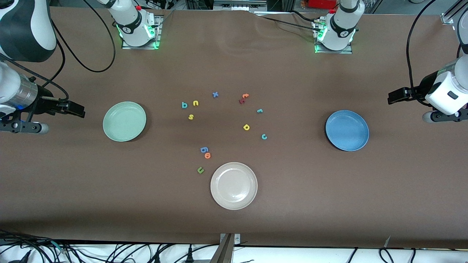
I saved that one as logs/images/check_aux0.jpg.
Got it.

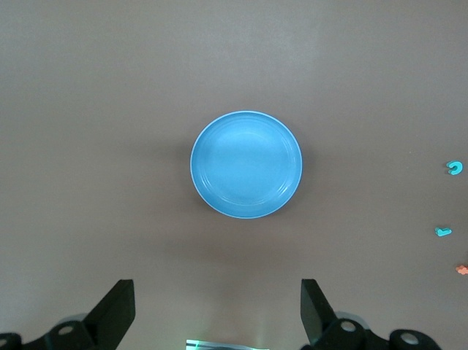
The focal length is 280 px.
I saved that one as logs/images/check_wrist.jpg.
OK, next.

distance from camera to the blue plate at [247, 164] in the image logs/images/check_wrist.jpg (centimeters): 51.9
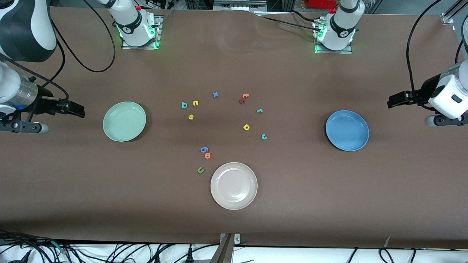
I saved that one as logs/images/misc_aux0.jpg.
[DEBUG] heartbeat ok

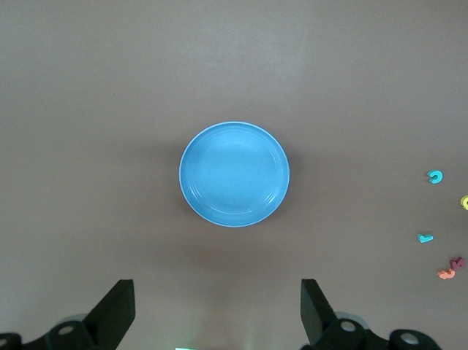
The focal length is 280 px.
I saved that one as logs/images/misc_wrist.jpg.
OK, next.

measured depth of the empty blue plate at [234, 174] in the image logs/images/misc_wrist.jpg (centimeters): 52.7
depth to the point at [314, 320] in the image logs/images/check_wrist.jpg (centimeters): 12.3
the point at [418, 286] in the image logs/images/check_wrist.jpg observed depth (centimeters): 58.6
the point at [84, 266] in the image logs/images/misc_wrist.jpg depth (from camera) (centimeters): 59.1
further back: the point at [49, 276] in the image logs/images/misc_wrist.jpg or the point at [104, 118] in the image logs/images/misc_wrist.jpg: point at [49, 276] in the image logs/images/misc_wrist.jpg
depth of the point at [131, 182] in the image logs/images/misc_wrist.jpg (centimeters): 53.8
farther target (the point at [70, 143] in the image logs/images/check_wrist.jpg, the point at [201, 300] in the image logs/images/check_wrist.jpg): point at [201, 300] in the image logs/images/check_wrist.jpg
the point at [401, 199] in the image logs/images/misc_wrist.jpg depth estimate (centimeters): 54.4
